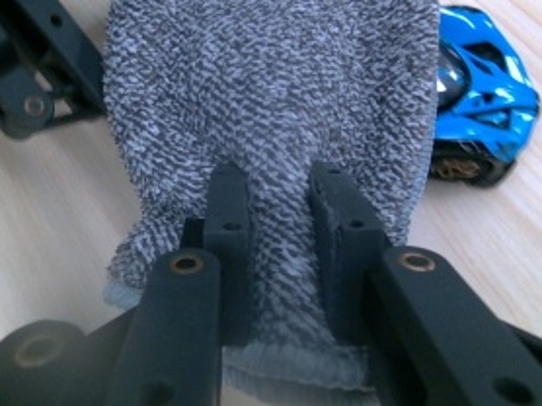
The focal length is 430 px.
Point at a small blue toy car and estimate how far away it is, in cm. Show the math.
Location: (488, 98)
Edge pixels: (481, 186), (493, 23)
Span in the image = √((493 - 481)² + (186 - 23)²) = 163 px
Physical span ≈ 6.5 cm
Distance = focal length · physical span / span in the image = 430 · 6.5 / 163 = 17.1 cm
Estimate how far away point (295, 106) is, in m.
0.11
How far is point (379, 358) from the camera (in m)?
0.07
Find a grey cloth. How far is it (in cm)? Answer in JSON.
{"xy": [273, 40], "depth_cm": 11.9}
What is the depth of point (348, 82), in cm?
11.8
